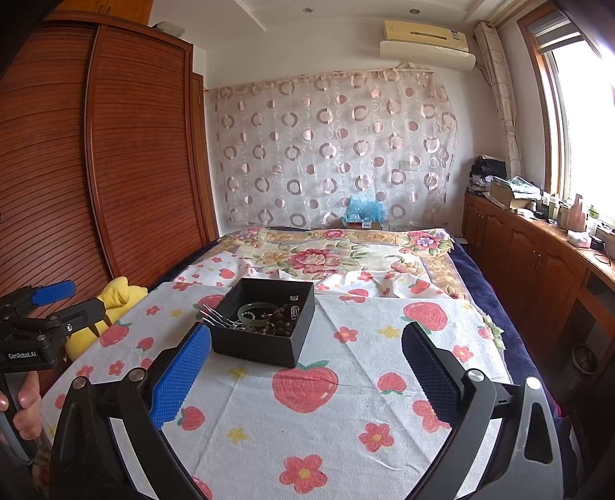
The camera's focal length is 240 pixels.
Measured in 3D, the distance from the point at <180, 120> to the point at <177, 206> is 52 centimeters.
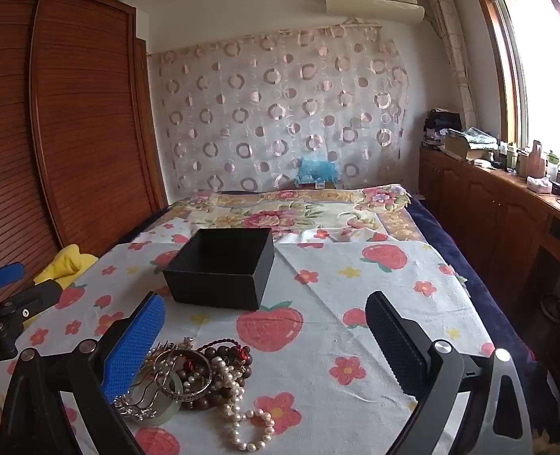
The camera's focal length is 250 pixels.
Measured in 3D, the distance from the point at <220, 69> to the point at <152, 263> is 204 centimeters.
